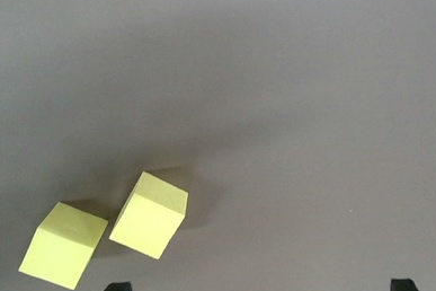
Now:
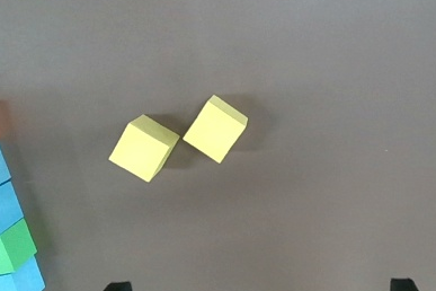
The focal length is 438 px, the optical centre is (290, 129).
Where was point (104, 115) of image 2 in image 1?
[8, 208]
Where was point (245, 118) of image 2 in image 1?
[184, 198]
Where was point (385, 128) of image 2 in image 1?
[349, 186]
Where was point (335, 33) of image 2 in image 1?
[283, 87]
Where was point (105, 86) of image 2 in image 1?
[4, 174]
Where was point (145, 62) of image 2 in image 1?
[52, 142]
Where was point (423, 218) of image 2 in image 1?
[396, 273]
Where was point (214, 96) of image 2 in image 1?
[144, 173]
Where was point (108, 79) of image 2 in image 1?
[7, 166]
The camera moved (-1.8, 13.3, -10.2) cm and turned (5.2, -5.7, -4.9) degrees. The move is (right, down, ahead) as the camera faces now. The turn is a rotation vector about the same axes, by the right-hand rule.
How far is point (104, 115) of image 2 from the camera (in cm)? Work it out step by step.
Match in image 1: (8, 208)
Lens distortion: small
Without the rotation = (8, 208) rotated by (-5.2, 5.7, 4.9) degrees = (55, 222)
Shift in y = 222 - 115 = 107 px
Pixels from centre = 222 - 129 = 93 px
Depth = (focal length * move down - pixels from centre * move ahead) / shift = (438 * 13.3 - 93 * (-10.2)) / 107 = (5825.4 - (-948.6)) / 107 = 6774 / 107 = 63.3 cm
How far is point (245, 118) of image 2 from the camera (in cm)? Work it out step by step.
Match in image 1: (184, 198)
Lens distortion: small
Without the rotation = (184, 198) rotated by (-5.2, 5.7, 4.9) degrees = (221, 230)
Shift in y = 230 - 118 = 112 px
Pixels from centre = 230 - 129 = 101 px
Depth = (focal length * move down - pixels from centre * move ahead) / shift = (438 * 13.3 - 101 * (-10.2)) / 112 = (5825.4 - (-1030.2)) / 112 = 6855.6 / 112 = 61.2 cm
